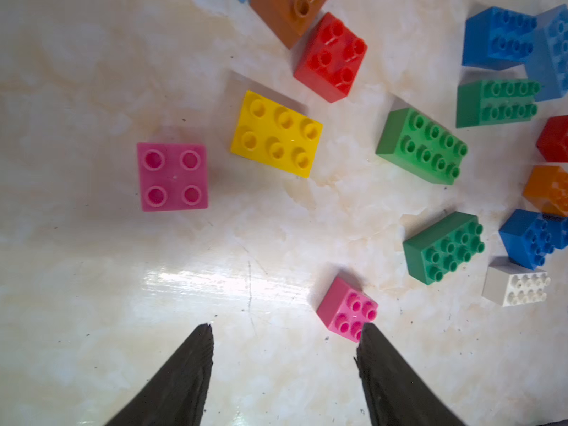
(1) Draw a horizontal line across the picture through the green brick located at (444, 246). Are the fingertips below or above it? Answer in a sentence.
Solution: The fingertips appear below the green brick located at (444, 246) in the picture.
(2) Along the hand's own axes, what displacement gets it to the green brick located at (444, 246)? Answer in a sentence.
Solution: Move the gripper 12.5 cm to the right, 2.2 cm down and 8.8 cm forward.
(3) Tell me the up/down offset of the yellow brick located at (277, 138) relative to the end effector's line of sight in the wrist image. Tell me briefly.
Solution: Just 6.0 cm up.
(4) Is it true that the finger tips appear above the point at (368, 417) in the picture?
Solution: Yes.
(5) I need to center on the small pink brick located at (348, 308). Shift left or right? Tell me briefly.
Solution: That's right.
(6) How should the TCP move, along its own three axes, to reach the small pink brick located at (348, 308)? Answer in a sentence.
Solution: Move 4.6 cm to the right, 4.7 cm down and 5.5 cm forward.
